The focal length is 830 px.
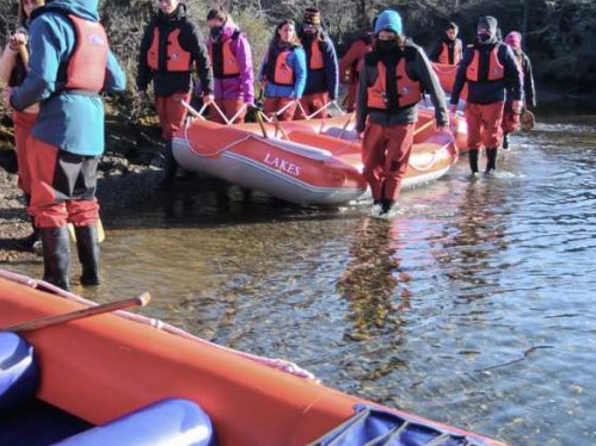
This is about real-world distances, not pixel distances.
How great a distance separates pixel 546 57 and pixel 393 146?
67.8ft

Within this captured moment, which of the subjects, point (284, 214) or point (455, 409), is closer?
point (455, 409)

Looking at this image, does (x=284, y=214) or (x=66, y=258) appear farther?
(x=284, y=214)

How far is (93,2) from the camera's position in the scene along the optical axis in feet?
14.4

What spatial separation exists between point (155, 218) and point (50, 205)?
248 cm

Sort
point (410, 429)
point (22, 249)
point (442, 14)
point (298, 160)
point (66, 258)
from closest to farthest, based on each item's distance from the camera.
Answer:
1. point (410, 429)
2. point (66, 258)
3. point (22, 249)
4. point (298, 160)
5. point (442, 14)

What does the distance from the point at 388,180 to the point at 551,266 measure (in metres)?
1.83

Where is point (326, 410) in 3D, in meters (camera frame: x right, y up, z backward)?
(0.07, -0.51, -2.31)

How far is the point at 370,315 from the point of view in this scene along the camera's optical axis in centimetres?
477

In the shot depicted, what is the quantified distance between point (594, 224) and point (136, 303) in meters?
5.50

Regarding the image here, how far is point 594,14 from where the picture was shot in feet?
82.5

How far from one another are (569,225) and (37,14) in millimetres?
4770

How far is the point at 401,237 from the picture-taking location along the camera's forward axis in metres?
6.66

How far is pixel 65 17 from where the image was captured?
4.27 m

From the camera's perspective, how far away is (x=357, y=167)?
7.59m

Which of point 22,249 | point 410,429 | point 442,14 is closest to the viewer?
point 410,429

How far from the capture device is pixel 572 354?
14.1 ft

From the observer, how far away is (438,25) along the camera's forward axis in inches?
1136

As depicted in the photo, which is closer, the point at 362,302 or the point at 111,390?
the point at 111,390

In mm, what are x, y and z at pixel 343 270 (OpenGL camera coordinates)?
(295, -312, -5686)

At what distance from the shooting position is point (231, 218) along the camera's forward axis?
7.16 metres

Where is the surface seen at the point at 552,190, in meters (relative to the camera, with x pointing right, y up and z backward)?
(2.57, 0.35, -8.87)

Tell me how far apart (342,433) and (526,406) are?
1.75 meters
